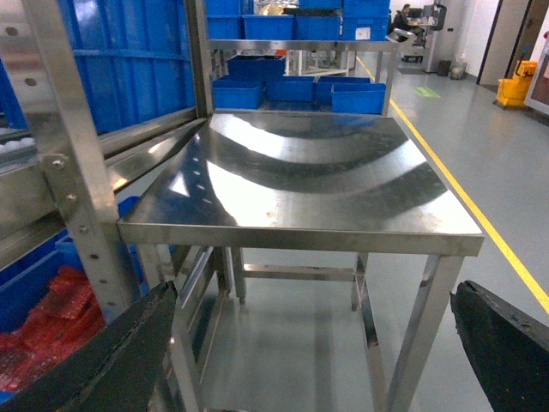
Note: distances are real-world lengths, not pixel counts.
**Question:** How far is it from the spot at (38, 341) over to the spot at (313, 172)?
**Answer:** 72.6 centimeters.

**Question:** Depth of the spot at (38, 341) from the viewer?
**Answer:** 78.1 centimeters.

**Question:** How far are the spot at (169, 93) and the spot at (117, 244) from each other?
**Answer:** 55.1 centimeters.

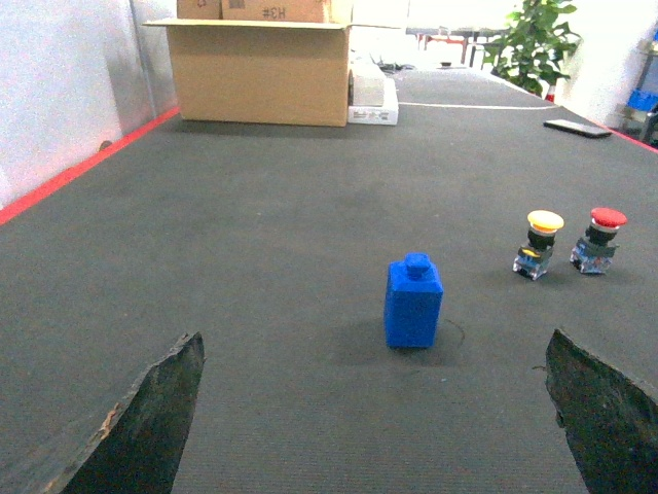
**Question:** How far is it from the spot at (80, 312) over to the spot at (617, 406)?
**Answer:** 49.8 centimeters.

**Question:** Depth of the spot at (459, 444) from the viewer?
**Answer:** 32.4 centimeters.

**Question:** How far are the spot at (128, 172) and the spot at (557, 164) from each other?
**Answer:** 90.7 centimeters.

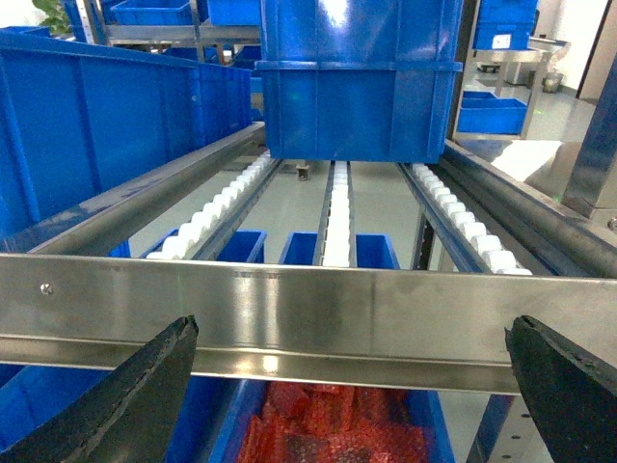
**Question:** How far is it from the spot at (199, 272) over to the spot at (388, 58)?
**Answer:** 53.5 centimeters.

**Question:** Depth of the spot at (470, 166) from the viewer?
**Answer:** 59.8 centimeters.

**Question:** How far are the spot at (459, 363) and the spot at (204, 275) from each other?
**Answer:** 18.4 centimeters.

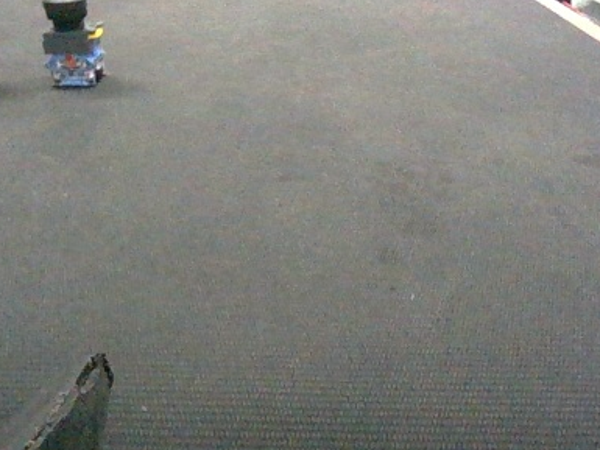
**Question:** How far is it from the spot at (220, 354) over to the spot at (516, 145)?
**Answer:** 24.3 centimeters.

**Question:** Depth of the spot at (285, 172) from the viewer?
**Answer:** 34.5 centimeters.

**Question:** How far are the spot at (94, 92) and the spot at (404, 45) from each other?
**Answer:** 28.9 centimeters.

